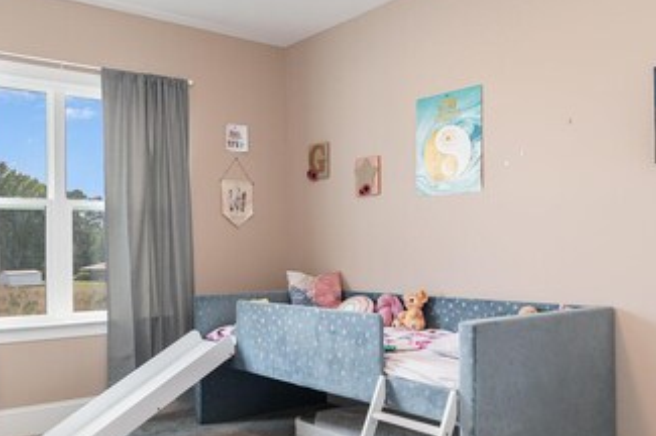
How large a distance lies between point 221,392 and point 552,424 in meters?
1.90

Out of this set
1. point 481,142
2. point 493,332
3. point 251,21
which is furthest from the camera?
point 251,21

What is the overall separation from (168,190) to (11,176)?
3.06ft

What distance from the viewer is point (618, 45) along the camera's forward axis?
306 centimetres

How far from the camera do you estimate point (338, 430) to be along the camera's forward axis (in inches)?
129

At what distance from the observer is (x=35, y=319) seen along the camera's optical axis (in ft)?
11.7

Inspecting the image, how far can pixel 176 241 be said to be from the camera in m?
4.01

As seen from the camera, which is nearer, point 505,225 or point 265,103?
point 505,225

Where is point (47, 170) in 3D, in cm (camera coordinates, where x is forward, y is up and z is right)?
(369, 28, -166)

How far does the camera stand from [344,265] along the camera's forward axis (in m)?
4.31

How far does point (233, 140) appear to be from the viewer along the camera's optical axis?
4.44 metres

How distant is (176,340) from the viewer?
3959mm

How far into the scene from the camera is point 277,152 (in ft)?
15.5

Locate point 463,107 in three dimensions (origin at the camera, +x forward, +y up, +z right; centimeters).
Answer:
(364, 58, 70)

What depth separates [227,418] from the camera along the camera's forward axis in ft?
12.5

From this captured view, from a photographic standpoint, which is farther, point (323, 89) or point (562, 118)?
point (323, 89)

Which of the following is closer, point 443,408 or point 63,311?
point 443,408

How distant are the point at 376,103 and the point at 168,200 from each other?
55.6 inches

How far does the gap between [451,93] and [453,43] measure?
0.88ft

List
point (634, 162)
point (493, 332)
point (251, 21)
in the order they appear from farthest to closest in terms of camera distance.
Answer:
point (251, 21), point (634, 162), point (493, 332)

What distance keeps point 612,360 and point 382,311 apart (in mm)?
1190

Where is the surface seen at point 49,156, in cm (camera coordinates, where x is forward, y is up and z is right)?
(370, 37, -165)

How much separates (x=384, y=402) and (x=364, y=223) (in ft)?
5.40
